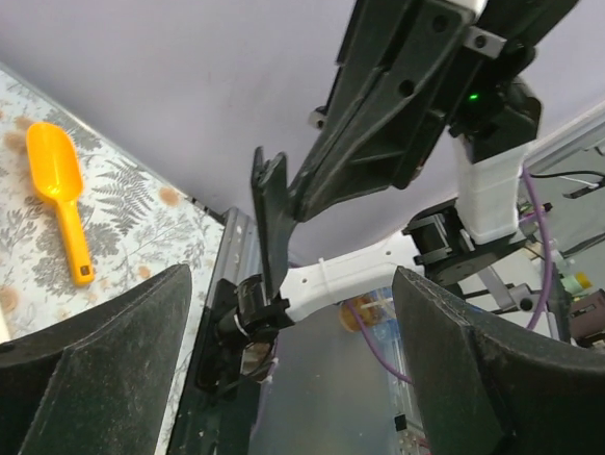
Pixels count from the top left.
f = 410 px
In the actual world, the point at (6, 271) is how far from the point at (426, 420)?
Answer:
20 inches
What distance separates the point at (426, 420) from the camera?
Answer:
4 inches
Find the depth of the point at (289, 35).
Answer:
24 inches
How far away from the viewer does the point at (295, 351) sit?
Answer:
30 inches
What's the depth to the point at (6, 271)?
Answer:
18 inches
